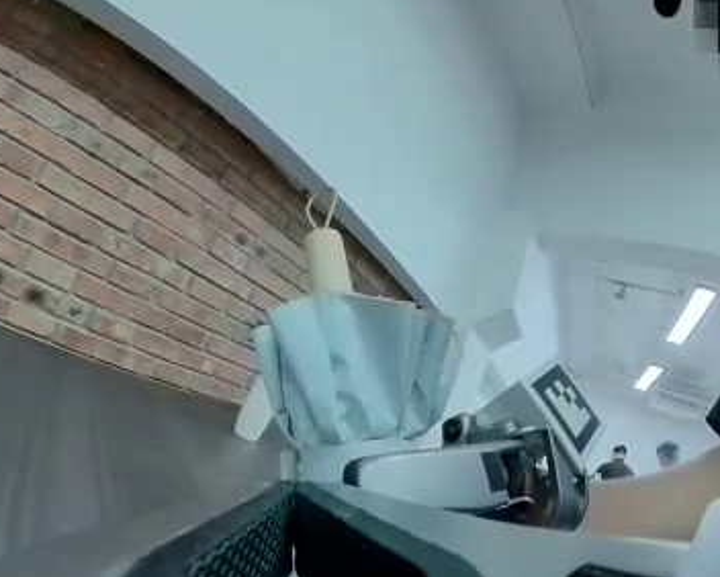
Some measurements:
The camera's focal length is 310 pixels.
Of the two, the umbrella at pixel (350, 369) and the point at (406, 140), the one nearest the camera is the umbrella at pixel (350, 369).
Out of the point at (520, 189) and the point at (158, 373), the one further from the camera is the point at (520, 189).
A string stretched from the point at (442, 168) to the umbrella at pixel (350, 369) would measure 1325 mm.
